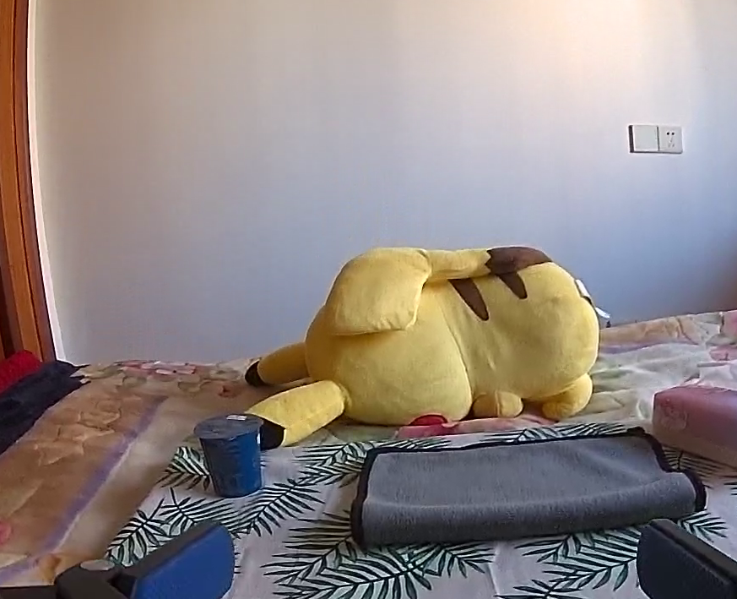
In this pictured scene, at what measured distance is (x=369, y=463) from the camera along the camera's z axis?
584 mm

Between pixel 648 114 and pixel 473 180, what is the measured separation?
56.6cm

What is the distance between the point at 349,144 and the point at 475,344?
3.624 ft

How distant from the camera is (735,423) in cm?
51.0

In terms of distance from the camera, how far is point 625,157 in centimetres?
169.3

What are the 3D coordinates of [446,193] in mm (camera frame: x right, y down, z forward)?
(213, -299, 1747)

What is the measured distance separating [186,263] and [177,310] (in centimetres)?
14.6

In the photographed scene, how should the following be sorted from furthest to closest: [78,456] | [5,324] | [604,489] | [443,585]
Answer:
[5,324] > [78,456] > [604,489] > [443,585]

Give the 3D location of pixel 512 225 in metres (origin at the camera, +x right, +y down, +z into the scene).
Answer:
(0.405, -0.213, 1.751)

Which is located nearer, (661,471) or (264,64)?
(661,471)

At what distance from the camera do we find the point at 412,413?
2.443ft

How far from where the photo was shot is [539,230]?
5.731ft

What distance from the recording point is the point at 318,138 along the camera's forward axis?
1.74 metres

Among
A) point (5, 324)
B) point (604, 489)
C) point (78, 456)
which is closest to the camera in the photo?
point (604, 489)

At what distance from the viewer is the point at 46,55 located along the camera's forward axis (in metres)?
1.73

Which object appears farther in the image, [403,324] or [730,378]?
[730,378]

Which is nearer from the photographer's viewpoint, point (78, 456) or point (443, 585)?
point (443, 585)

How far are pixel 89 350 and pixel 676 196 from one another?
1.87 m

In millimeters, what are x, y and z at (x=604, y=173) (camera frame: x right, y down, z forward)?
(669, -377, 1704)

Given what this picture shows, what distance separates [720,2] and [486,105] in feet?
2.79

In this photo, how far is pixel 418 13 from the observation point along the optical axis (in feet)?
5.47

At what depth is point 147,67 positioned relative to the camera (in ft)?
5.66

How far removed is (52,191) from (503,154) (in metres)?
1.38
